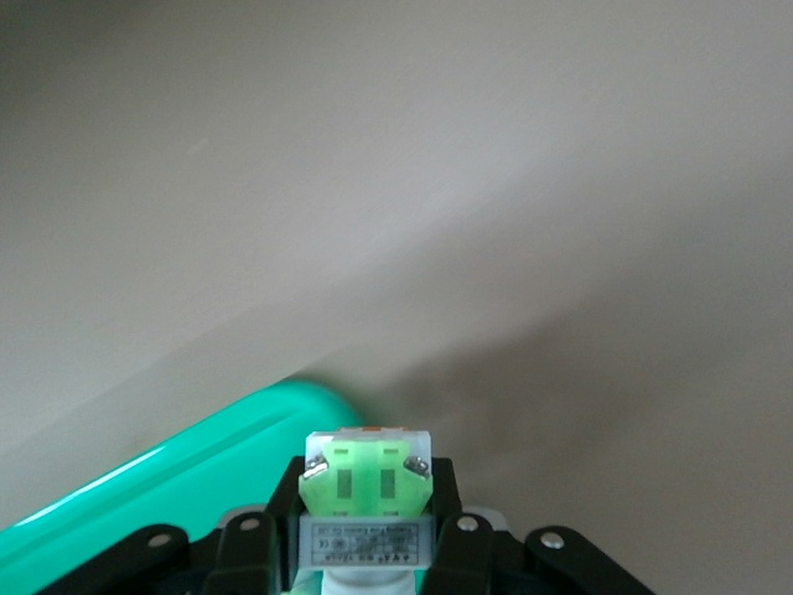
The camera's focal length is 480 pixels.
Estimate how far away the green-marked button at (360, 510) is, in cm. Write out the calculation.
True span ≈ 3.2 cm
Edges: (307, 510), (424, 510)
Span in pixels = 424 − 307 = 117 px
Depth = focal length × true span / span in pixels = 480 × 3.2 / 117 = 13.1 cm
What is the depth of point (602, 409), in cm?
24.8
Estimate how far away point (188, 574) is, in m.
0.105
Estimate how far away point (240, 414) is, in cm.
25.0
